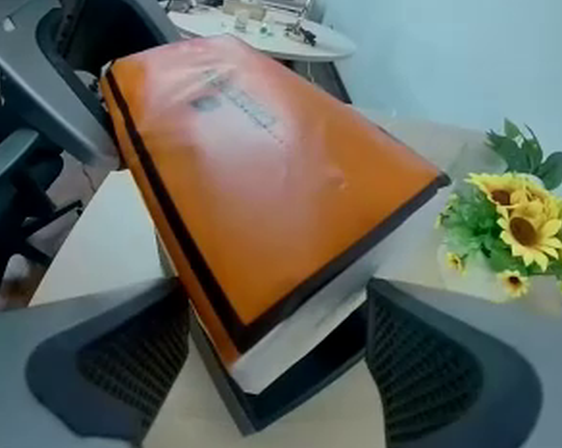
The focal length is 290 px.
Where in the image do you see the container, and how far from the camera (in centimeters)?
[312,370], 21.7 centimeters

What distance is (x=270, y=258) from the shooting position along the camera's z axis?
6.8cm

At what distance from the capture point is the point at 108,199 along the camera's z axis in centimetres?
37.6

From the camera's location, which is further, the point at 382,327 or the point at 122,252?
the point at 122,252

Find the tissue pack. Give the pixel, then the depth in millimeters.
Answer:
[256,177], 75 millimeters

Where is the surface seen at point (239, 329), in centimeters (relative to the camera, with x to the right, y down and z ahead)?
(-1.0, 2.6, 7.3)

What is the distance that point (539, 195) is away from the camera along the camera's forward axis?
0.292 metres

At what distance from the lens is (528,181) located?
11.88 inches

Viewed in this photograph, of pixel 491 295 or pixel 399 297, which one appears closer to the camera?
pixel 399 297

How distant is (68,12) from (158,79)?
0.323 feet

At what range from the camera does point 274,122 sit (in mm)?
89

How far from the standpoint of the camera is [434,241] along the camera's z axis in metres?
0.449

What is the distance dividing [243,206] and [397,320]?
50mm

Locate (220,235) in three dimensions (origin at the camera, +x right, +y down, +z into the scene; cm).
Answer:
(-1.5, 0.3, 7.3)

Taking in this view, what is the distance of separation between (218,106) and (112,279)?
288mm

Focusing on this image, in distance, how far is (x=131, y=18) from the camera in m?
0.142

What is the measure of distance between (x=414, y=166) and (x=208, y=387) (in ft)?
0.901

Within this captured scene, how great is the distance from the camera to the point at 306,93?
9.5 cm

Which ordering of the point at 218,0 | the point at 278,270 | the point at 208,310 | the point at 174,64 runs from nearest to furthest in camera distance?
1. the point at 278,270
2. the point at 208,310
3. the point at 174,64
4. the point at 218,0
